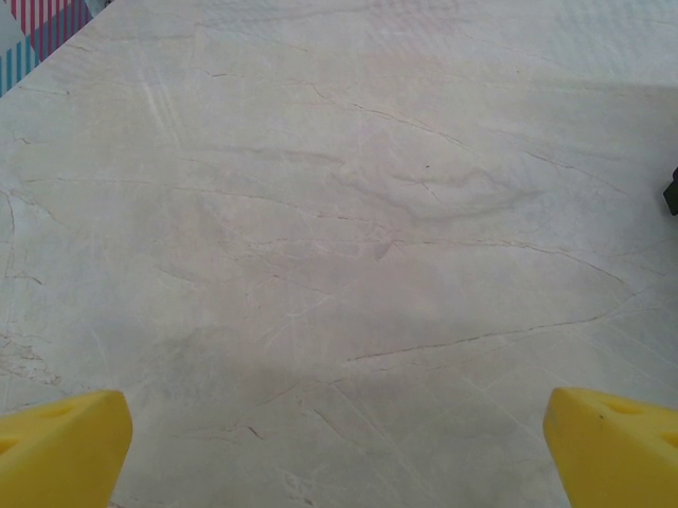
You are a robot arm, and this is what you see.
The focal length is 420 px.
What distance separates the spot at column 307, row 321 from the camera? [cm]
16.2
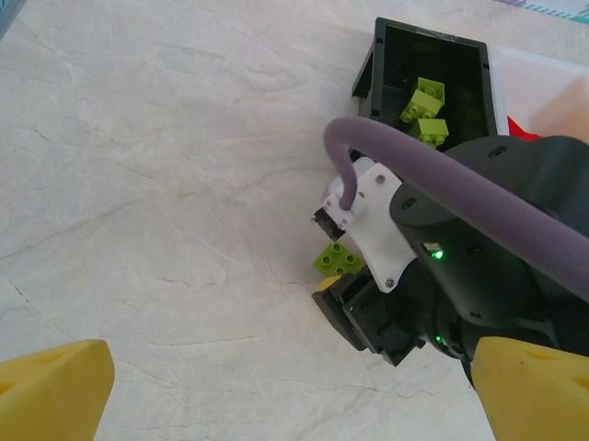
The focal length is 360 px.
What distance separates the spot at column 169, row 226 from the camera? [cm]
33.1
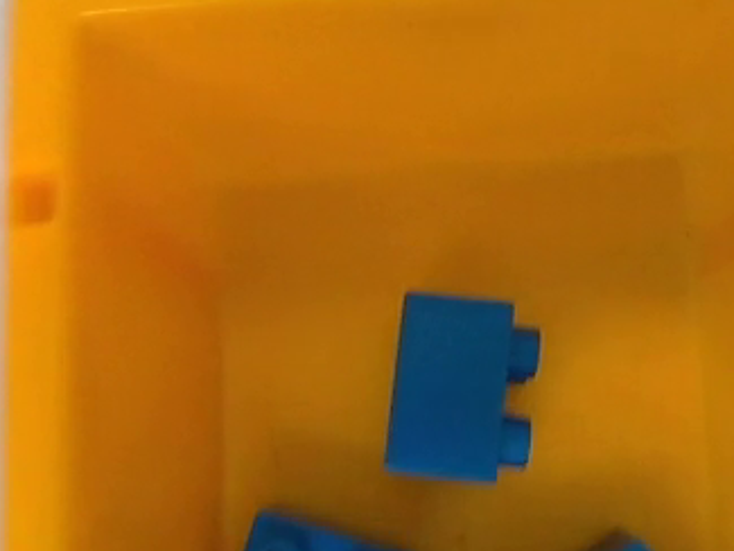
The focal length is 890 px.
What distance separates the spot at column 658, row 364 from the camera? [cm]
18.1
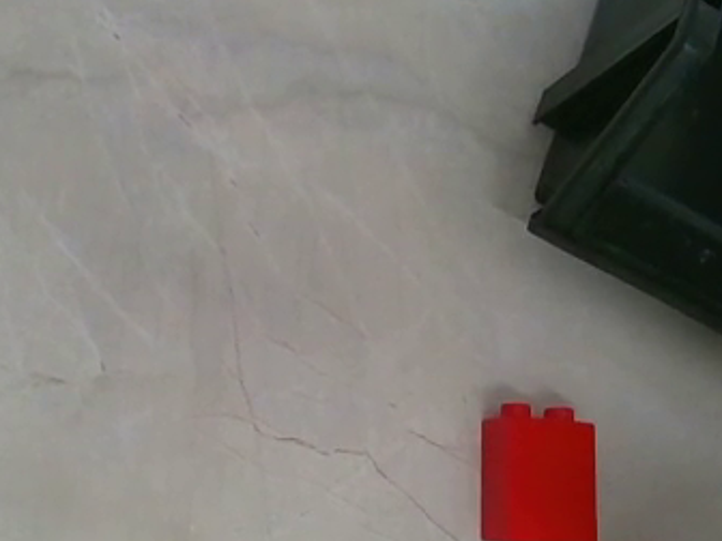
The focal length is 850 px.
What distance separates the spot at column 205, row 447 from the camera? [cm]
23.5
